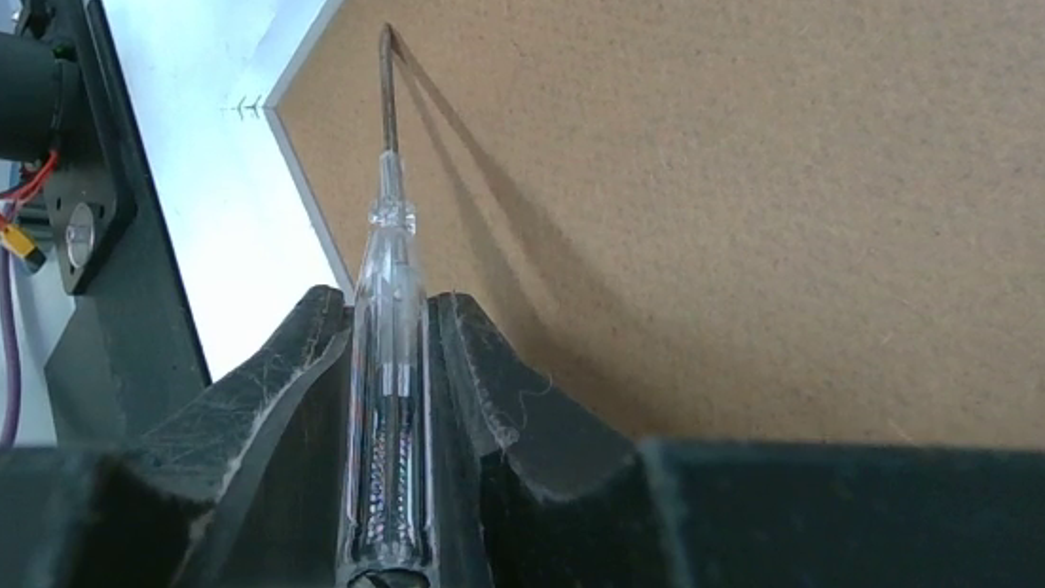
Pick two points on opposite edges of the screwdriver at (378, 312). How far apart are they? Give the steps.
Actual size ≈ 1.2 cm
Edges: (353, 312), (425, 312)
Size in the image = 425 - 353 = 72 px
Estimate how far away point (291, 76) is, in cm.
23.4
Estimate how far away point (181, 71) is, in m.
0.337
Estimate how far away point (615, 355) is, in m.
0.149
